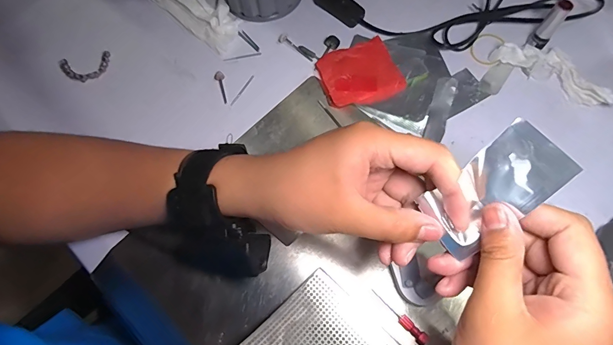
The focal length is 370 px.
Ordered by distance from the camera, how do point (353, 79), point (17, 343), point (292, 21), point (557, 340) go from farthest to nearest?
point (292, 21) > point (353, 79) > point (17, 343) > point (557, 340)

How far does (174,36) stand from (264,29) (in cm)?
10.5

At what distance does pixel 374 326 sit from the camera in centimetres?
29.9

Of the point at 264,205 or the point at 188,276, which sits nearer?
the point at 264,205

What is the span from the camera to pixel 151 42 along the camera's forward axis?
427 millimetres

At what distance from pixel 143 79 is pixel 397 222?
1.094ft

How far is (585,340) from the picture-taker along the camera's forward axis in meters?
0.173

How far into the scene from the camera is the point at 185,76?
0.410 m

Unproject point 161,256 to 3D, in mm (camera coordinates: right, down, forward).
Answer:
(-131, 76, 332)

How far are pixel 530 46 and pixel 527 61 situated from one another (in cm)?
2.9

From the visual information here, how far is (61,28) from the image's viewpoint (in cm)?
43.6

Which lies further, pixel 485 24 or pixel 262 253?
pixel 485 24

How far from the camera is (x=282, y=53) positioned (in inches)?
16.51

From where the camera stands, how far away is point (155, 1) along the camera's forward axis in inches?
17.78

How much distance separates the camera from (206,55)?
0.418m

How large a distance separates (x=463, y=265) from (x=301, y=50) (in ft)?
0.959

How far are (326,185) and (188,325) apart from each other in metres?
0.188

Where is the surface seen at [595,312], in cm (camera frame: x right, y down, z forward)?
(14.0, 6.8, 17.4)

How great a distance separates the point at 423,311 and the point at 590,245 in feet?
0.491

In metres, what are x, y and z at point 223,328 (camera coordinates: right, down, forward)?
(-0.070, 0.131, 0.306)

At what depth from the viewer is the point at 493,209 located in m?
0.214

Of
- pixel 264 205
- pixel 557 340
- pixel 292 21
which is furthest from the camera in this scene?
pixel 292 21

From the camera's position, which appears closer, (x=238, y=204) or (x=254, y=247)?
(x=238, y=204)
